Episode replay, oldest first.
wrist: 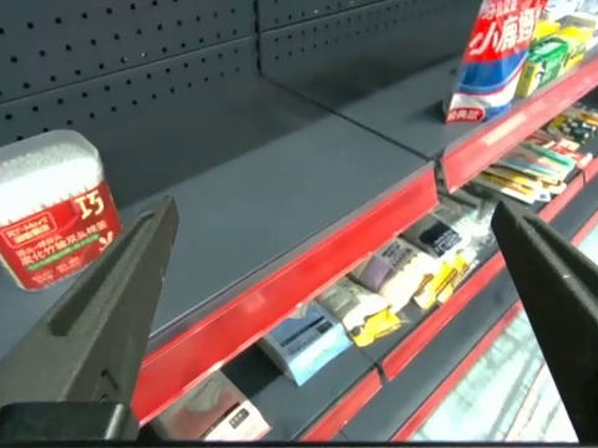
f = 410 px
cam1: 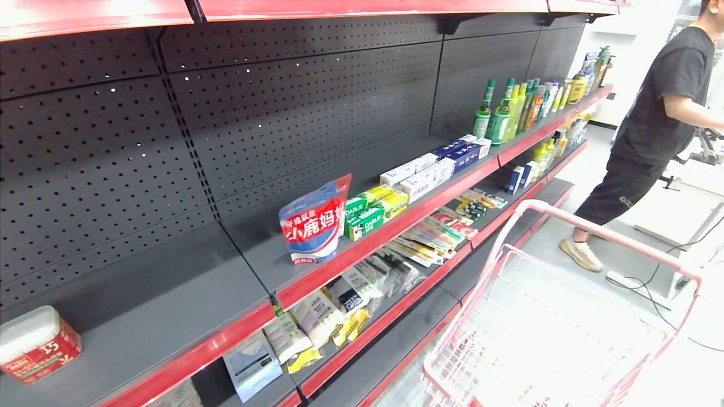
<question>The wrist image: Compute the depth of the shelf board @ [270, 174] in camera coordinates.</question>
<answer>0.415 m from the camera.</answer>
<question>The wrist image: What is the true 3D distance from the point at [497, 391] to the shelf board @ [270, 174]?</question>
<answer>Somewhere around 1.166 m.</answer>
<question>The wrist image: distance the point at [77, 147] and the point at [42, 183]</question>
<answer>About 0.036 m.</answer>
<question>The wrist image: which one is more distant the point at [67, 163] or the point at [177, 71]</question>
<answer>The point at [177, 71] is the more distant one.</answer>
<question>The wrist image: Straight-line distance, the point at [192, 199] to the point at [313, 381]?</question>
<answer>Just about 0.444 m.</answer>
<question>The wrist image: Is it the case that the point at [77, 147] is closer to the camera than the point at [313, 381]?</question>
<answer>Yes</answer>
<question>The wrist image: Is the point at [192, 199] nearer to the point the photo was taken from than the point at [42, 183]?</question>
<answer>No</answer>
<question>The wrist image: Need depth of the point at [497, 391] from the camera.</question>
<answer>It's 1.223 m away.</answer>
